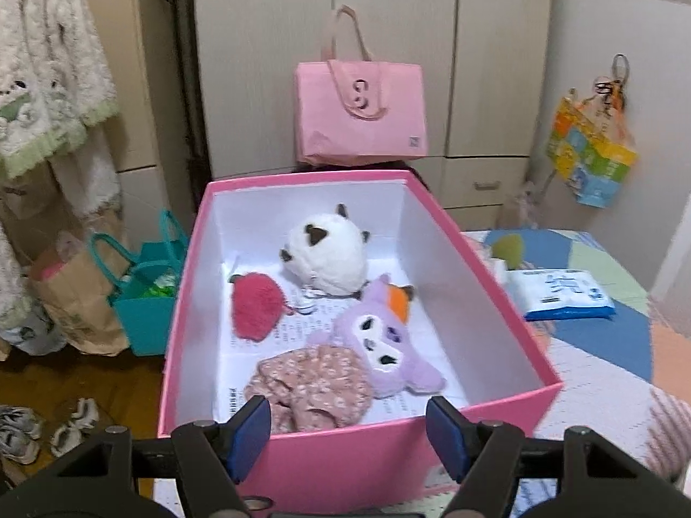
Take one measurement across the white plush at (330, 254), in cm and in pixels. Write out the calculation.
True span ≈ 7.4 cm
Endpoints: (301, 281), (359, 229)
Span in the image = sqrt((359 - 301)^2 + (281 - 229)^2) = 78 px
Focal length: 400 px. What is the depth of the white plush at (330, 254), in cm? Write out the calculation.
Depth = focal length * true span / span in the image = 400 * 7.4 / 78 = 37.9 cm
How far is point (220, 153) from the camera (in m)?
0.98
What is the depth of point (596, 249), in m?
0.51
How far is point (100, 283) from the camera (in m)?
0.90
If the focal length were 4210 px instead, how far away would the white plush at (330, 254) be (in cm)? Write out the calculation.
Depth = focal length * true span / span in the image = 4210 * 7.4 / 78 = 399.4 cm
